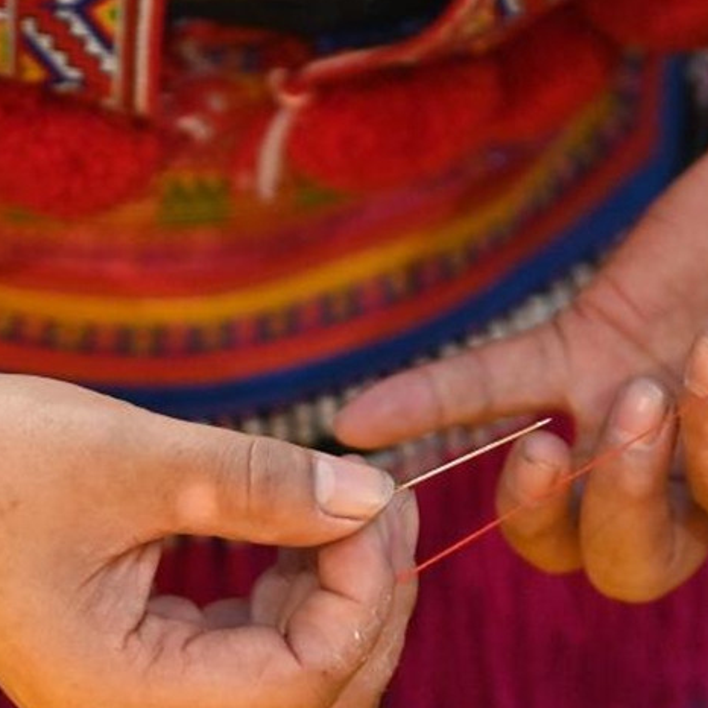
[request] The sewing needle is how far from the camera? Measure in centimetres.
[reply] 73.1 cm
[request] What's the camera depth reading for pixel (183, 353)? Measure in centimetres.
[reply] 86.7 cm
[request] What's the depth to pixel (537, 701)? Measure in centimetres.
[reply] 91.9 cm
